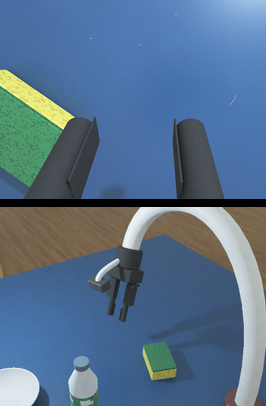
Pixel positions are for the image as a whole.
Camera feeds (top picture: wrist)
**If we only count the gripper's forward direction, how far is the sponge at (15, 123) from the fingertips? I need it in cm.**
6.8

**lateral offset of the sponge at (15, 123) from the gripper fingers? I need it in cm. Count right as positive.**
-11.3

